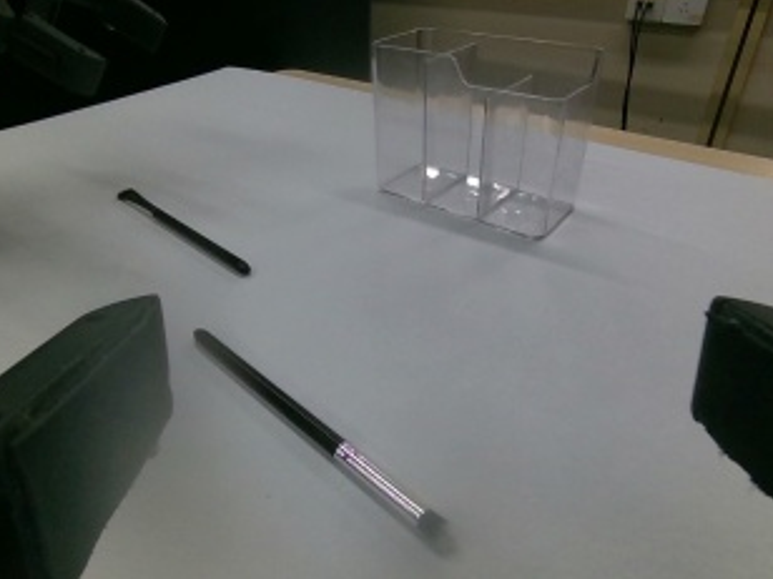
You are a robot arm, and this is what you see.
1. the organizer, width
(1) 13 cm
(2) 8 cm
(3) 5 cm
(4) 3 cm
1
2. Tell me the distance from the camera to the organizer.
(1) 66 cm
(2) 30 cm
2
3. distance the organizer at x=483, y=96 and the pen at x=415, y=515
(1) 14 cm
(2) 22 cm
2
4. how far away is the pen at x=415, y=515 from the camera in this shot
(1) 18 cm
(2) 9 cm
1
